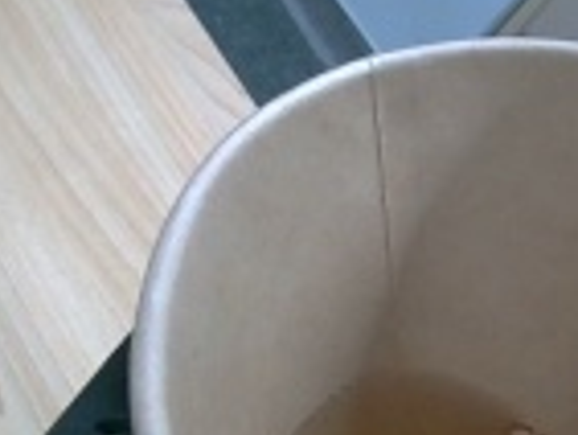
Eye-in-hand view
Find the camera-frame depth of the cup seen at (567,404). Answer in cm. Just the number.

12.4

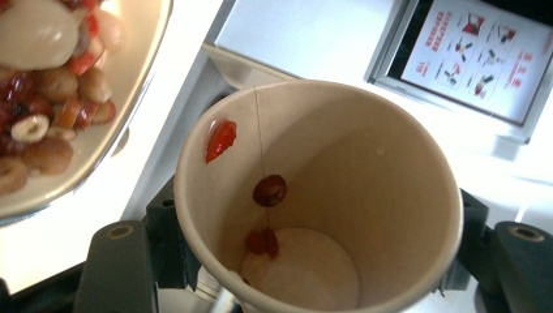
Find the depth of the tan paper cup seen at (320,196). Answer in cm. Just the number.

13.4

